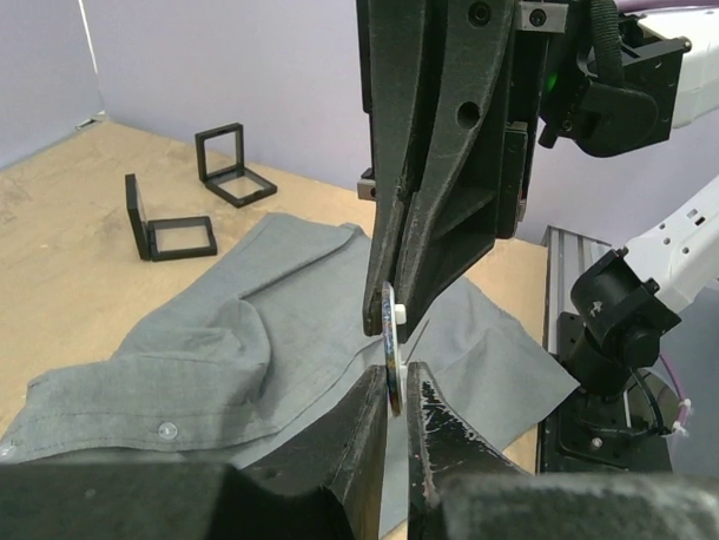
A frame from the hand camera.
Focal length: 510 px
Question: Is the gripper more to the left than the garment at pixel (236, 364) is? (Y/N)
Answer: N

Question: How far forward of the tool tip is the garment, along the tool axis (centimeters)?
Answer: 14.2 cm

